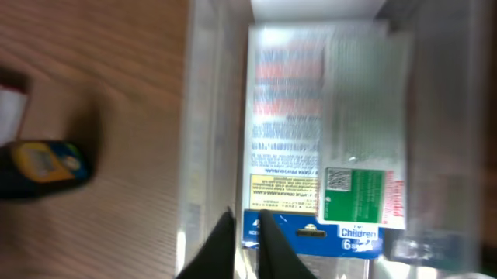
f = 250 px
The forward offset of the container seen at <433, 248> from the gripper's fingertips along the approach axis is 3in.
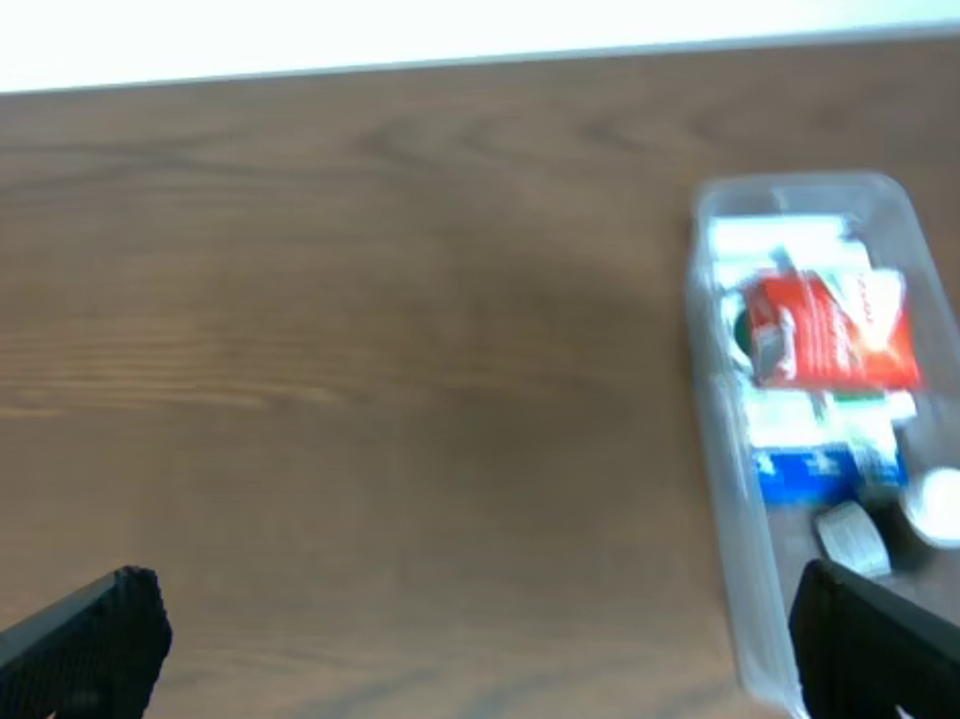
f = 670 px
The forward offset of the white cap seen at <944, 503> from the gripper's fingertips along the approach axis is 7in.
